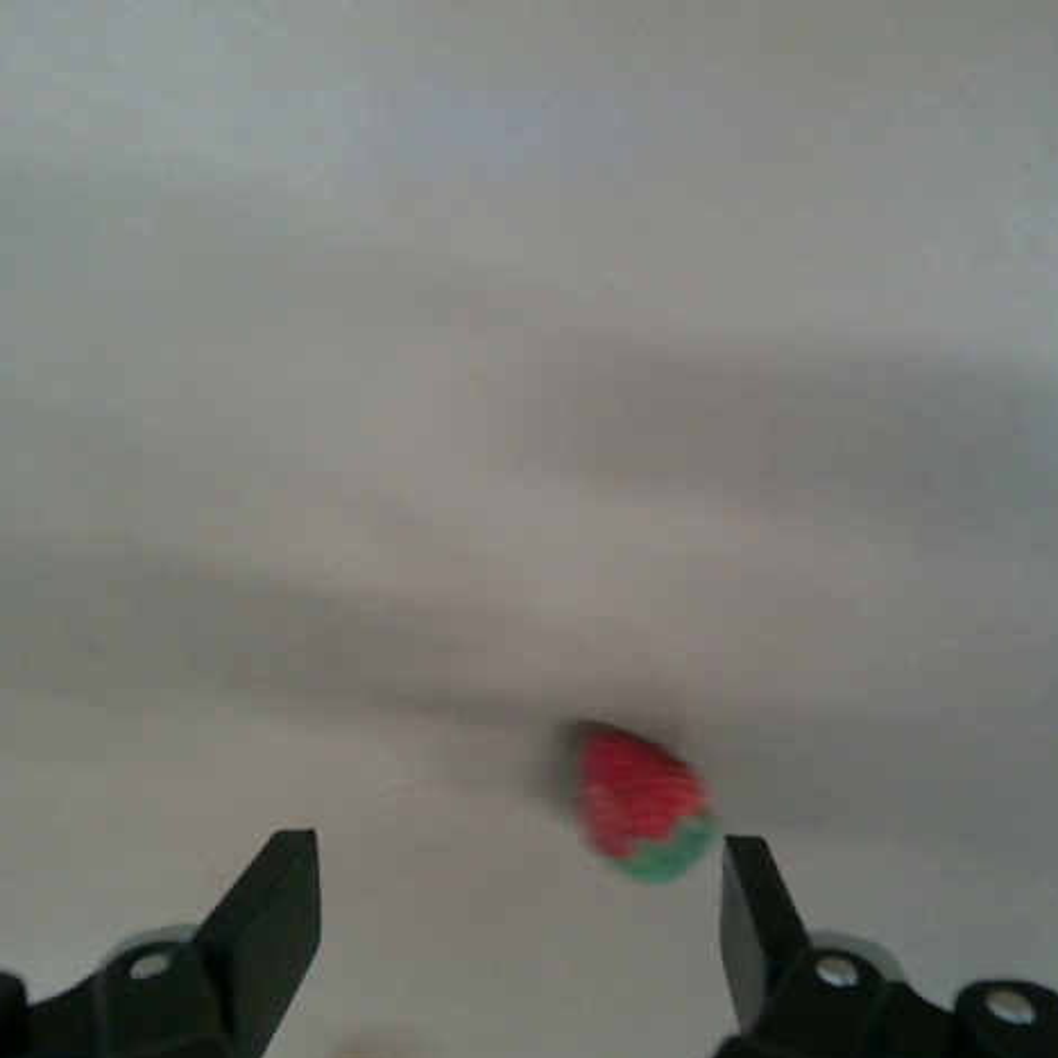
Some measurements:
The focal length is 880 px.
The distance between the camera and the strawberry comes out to 21.5 centimeters.
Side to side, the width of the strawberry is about 3.6 centimeters.
